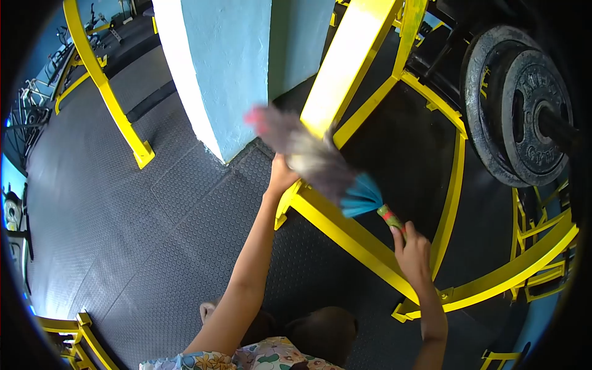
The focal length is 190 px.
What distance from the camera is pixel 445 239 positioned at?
0.640 meters

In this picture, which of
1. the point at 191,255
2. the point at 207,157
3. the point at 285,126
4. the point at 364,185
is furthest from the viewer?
the point at 207,157

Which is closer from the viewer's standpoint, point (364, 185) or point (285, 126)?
point (364, 185)

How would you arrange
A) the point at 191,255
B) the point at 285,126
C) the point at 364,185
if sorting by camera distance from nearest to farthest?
the point at 364,185 < the point at 285,126 < the point at 191,255

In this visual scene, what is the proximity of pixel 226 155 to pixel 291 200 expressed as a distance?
1.170 feet

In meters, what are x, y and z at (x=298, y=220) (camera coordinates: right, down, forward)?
(0.014, 0.148, 0.693)

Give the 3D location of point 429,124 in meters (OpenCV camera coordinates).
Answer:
(0.970, -0.401, 1.072)

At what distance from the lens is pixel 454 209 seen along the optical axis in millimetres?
715

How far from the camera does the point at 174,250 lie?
583 mm

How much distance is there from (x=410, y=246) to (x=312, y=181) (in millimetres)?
214

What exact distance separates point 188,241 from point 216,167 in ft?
1.056

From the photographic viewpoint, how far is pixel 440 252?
615 mm

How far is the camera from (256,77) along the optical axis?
0.543 meters

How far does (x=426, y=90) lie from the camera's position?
91.6 cm

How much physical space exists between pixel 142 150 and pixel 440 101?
1792 mm

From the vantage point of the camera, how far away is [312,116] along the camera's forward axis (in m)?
0.337

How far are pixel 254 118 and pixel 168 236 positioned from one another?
0.572m

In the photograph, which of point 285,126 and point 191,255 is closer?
point 285,126

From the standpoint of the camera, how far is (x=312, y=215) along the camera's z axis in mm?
501

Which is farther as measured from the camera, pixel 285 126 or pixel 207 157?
pixel 207 157

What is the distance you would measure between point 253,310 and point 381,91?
1239mm

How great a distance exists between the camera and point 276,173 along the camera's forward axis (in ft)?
1.313

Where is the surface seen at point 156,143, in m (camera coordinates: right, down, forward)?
(-0.684, -0.182, 0.749)
